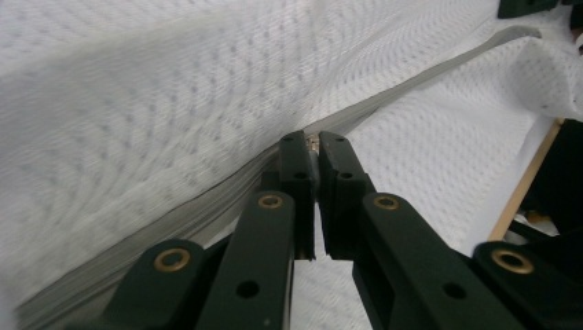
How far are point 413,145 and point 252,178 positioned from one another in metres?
0.107

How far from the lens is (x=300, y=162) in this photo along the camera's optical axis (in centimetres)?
9.2

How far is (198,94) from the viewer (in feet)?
0.324

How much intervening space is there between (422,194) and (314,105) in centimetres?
8.3

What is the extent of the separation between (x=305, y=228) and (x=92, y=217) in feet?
0.194

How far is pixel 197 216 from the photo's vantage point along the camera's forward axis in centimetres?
9.4

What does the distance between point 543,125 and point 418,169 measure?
188 mm

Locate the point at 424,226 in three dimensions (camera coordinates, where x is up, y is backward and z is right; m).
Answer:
(-0.014, -0.066, 0.029)

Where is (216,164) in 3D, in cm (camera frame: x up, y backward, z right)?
(0.0, -9.8, -2.5)

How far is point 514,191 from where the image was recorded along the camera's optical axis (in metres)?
0.225

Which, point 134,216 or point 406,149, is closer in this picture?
point 134,216

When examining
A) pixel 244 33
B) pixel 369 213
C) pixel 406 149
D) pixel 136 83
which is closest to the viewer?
pixel 369 213

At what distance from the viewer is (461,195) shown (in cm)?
18.5

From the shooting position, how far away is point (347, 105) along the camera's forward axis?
0.143 m

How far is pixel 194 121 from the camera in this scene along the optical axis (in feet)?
0.318

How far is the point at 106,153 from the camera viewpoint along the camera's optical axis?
0.083 meters

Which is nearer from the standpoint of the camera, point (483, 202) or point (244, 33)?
point (244, 33)

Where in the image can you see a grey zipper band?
(414,81)
